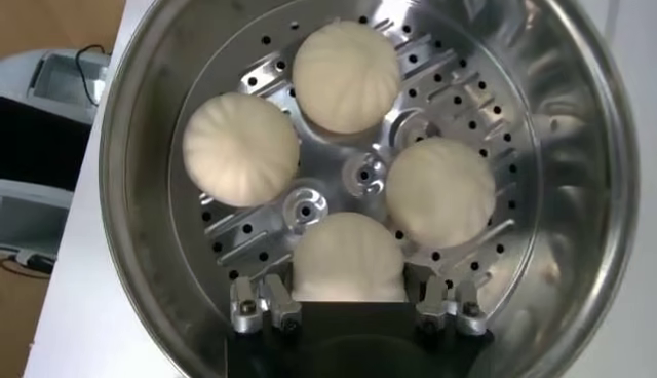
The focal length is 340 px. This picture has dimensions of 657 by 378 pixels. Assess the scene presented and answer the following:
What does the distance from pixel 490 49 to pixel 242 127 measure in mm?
187

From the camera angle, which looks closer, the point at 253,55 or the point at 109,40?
the point at 253,55

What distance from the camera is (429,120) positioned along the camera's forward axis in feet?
0.820

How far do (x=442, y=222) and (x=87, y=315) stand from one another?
390 millimetres

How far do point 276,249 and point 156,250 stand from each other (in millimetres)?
79

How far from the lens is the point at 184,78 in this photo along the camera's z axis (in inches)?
8.85

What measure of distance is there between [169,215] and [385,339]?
0.171m

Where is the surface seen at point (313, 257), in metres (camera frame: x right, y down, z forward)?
(-0.012, 0.042, 0.214)

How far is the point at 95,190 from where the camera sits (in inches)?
14.89

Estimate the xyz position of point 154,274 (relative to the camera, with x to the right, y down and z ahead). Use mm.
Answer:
(-101, 48, 190)

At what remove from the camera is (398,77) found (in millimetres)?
223

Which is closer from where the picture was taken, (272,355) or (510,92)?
(272,355)

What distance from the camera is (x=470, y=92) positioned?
0.824ft

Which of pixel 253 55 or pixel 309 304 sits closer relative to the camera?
pixel 309 304

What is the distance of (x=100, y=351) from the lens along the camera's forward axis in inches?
14.32

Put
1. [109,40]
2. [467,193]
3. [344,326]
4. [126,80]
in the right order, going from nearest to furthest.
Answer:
1. [344,326]
2. [126,80]
3. [467,193]
4. [109,40]

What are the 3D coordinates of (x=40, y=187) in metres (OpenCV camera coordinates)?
(-0.719, -0.007, 0.821)

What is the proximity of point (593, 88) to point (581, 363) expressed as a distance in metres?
0.327

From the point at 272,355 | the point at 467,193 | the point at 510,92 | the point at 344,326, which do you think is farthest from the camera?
the point at 510,92

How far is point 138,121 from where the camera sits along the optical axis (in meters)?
0.192

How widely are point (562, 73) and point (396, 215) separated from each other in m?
0.135

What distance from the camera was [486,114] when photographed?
249 millimetres

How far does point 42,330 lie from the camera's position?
36.2 centimetres
